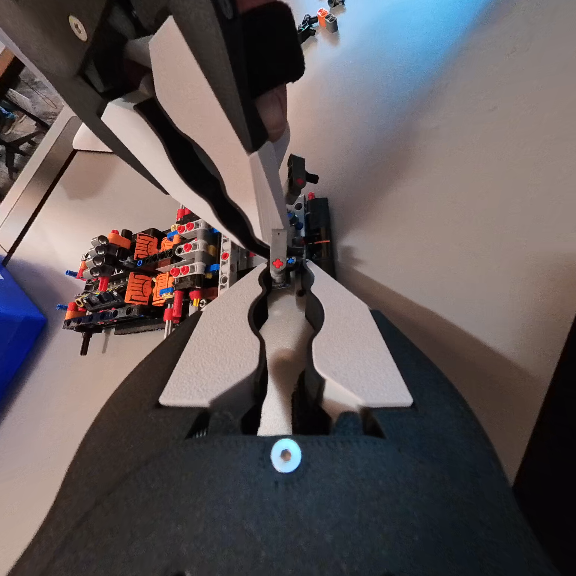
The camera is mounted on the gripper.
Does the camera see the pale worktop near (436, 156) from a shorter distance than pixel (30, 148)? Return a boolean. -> true
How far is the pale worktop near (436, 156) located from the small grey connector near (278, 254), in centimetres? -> about 12.6 centimetres
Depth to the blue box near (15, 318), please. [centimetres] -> about 23.8 centimetres
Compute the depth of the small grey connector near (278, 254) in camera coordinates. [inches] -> about 4.5 inches
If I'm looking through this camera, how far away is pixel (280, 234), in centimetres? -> about 11.8 centimetres
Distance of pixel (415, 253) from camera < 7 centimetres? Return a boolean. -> false
